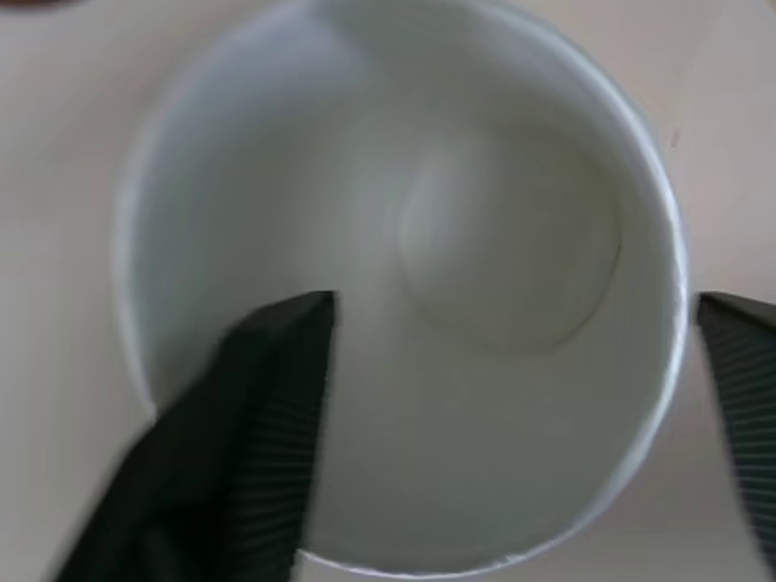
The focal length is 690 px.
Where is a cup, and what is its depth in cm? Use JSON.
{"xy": [409, 149], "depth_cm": 15.3}
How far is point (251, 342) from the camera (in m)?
0.082
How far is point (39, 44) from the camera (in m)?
0.187
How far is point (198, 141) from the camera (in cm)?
9.3
